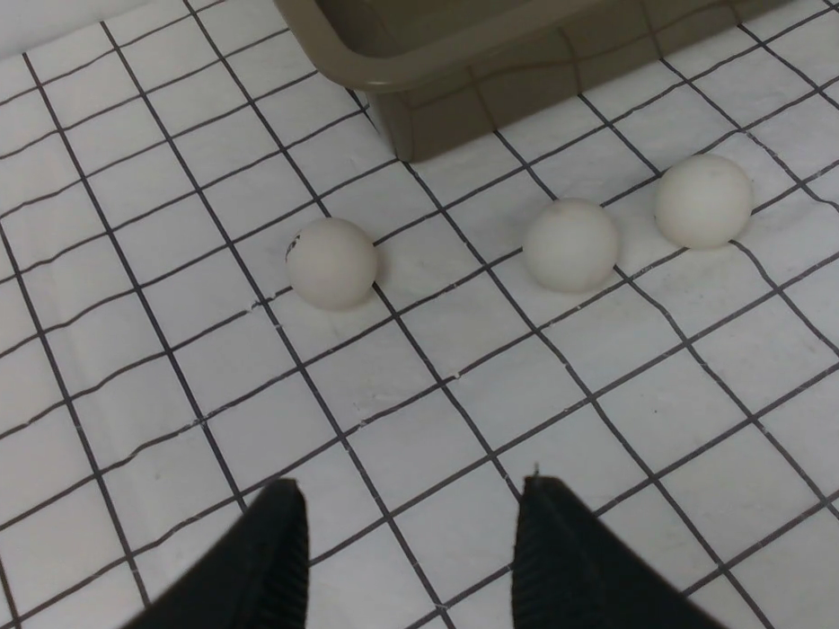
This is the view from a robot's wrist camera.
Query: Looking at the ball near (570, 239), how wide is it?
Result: 3.9 cm.
